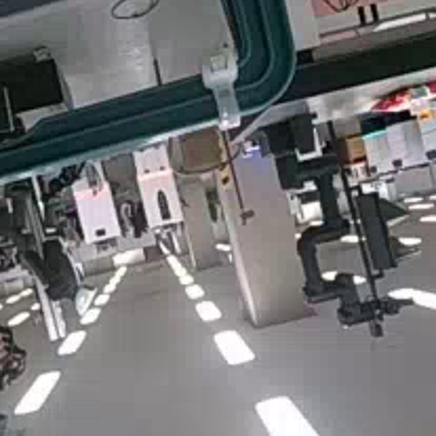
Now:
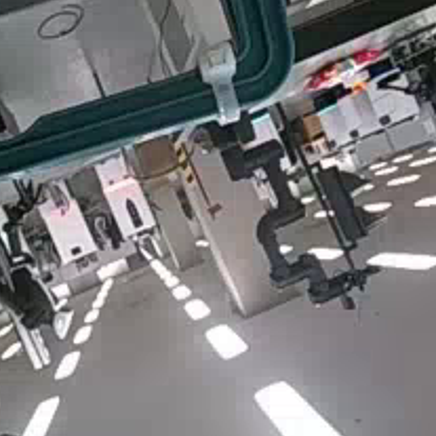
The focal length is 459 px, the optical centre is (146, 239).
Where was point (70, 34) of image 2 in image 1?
[142, 18]
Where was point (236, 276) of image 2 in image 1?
[253, 285]
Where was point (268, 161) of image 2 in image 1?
[322, 174]
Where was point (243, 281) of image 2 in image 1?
[259, 290]
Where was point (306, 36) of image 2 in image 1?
[382, 57]
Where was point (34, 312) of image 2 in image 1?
[59, 284]
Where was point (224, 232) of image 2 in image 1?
[251, 239]
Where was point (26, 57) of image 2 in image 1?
[93, 35]
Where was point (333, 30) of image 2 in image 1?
[417, 55]
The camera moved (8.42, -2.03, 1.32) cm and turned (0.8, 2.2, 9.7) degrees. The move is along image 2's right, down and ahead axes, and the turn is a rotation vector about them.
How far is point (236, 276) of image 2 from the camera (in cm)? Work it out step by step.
Match in image 1: (253, 285)
Lens distortion: small
Without the rotation = (253, 285) rotated by (-0.8, -2.2, -9.7) degrees = (241, 274)
Disparity in x = 241 - 236 = 5 px, too small to triangulate
Depth ≈ 556.8 cm
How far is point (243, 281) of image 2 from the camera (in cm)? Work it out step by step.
Match in image 1: (259, 290)
Lens distortion: small
Without the rotation = (259, 290) rotated by (-0.8, -2.2, -9.7) degrees = (248, 278)
Disparity in x = 248 - 243 = 5 px, too small to triangulate
Depth ≈ 557.4 cm
